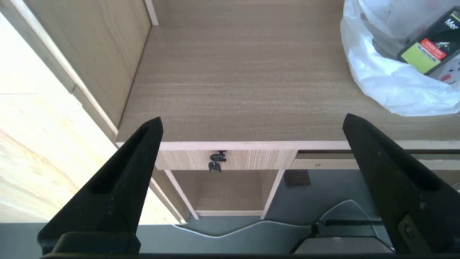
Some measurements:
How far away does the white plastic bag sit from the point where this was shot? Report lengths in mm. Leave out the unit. 384
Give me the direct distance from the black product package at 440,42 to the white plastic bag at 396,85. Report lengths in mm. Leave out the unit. 94
